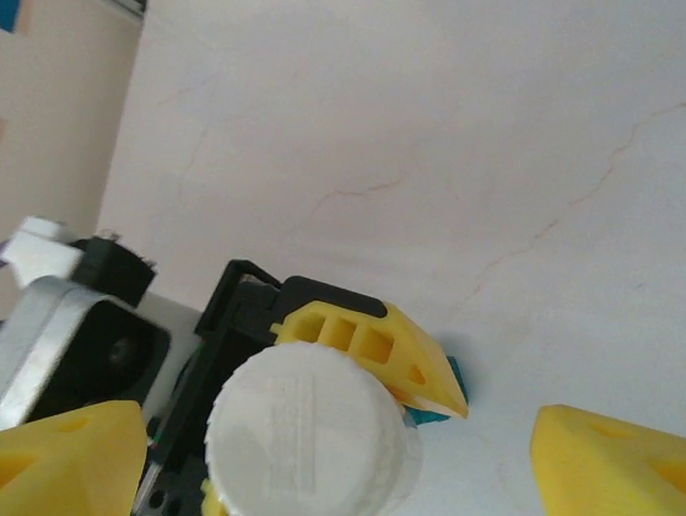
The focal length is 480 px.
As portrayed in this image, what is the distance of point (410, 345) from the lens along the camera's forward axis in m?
0.143

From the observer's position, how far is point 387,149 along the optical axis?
394 mm

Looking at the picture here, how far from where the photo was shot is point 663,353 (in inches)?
10.41

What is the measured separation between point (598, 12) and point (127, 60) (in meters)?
0.687

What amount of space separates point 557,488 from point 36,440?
87 mm

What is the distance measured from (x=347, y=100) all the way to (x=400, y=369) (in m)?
0.337

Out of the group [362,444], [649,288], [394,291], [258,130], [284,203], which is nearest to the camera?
[362,444]

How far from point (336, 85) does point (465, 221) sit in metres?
0.188

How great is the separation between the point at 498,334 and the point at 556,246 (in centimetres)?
6.7

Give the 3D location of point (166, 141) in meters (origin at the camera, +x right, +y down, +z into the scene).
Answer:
(-0.221, -0.145, 0.596)

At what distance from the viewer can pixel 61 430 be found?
0.254ft

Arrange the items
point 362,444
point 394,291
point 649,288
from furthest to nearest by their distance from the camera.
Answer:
1. point 394,291
2. point 649,288
3. point 362,444

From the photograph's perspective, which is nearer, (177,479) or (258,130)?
(177,479)

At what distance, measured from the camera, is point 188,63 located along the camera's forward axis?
59.5 centimetres

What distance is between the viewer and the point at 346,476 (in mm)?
101

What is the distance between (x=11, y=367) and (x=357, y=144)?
33.8cm

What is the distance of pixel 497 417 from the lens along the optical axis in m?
0.309

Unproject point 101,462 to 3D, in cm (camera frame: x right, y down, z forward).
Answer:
(-4.0, 3.4, 7.8)

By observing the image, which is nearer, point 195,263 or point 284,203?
point 284,203

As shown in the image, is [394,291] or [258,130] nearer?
[394,291]

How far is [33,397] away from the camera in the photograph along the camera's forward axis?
110 millimetres

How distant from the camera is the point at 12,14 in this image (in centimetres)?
61.8

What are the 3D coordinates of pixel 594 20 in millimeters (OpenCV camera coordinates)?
(164, -155, 314)
